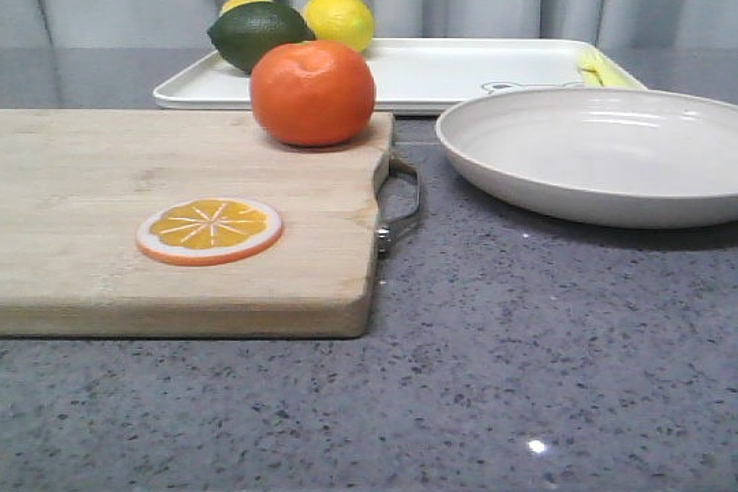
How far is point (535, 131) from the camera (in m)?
0.445
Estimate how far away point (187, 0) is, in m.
0.734
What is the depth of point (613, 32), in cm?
75.6
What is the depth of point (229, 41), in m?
0.581
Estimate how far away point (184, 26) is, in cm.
74.4
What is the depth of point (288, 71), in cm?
35.4
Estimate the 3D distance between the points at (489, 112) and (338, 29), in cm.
26.6
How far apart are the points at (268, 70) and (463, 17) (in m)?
0.462
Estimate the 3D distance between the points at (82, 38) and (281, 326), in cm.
66.8
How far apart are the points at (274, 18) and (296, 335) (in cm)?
41.7
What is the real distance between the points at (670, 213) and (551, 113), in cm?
18.2
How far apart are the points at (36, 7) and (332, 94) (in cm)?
55.7
